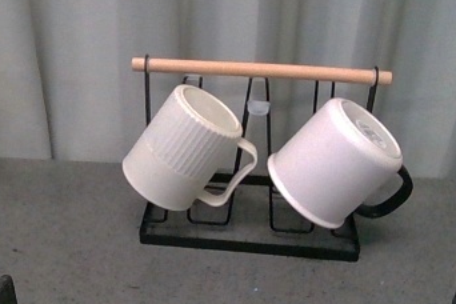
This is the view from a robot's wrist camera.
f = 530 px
### my fingertips and the cup seen at x=194, y=134: how far apart? I need it in inches. Reply in plain English.
The separation between the fingertips and the cup seen at x=194, y=134 measures 14.6 inches.

